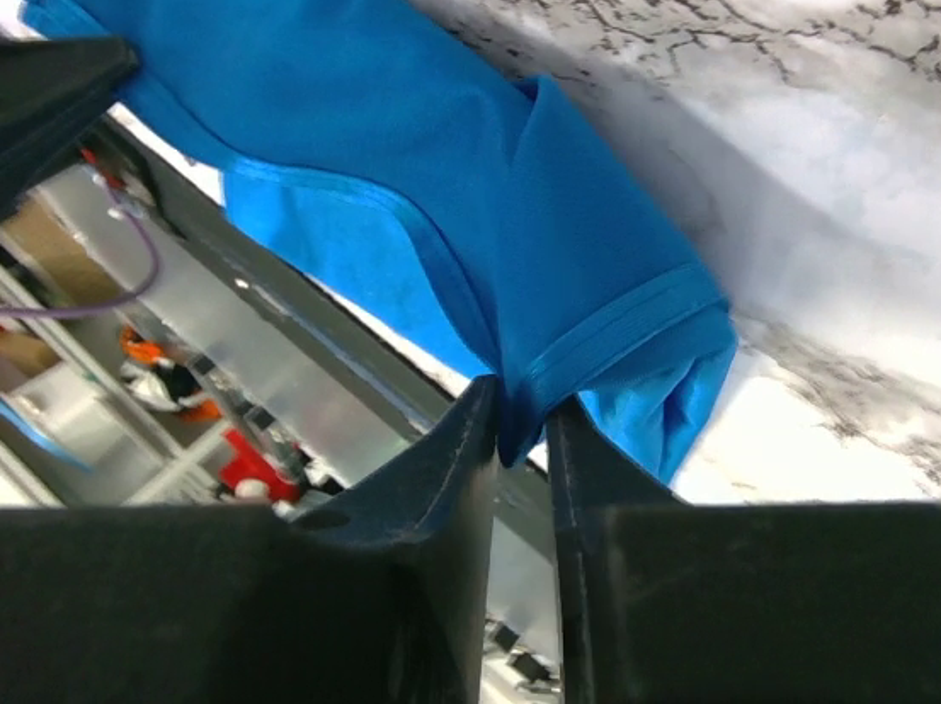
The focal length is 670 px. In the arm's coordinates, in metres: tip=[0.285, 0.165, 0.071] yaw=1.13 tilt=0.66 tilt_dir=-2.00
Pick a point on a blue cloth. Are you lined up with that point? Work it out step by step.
Blue cloth: pixel (448, 193)
Going straight down, the gripper lands at: (658, 243)
Gap right in the image ~ -0.049 m
Gap up in the image ~ 0.010 m
Image right, in the arm's axes = (cos(yaw), sin(yaw)) = (cos(1.13), sin(1.13)) = (0.427, 0.904)
Image up, in the arm's axes = (-sin(yaw), cos(yaw)) = (-0.904, 0.427)
Move = gap right * image right + gap up * image up = -0.049 * (0.427, 0.904) + 0.010 * (-0.904, 0.427) = (-0.030, -0.040) m
New position = tip + move = (0.285, 0.165) + (-0.030, -0.040) = (0.255, 0.125) m
Length of the move = sqrt((-0.030)**2 + (-0.040)**2) = 0.050 m
Lined up (within 0.02 m)? 0.050 >= 0.02, so no
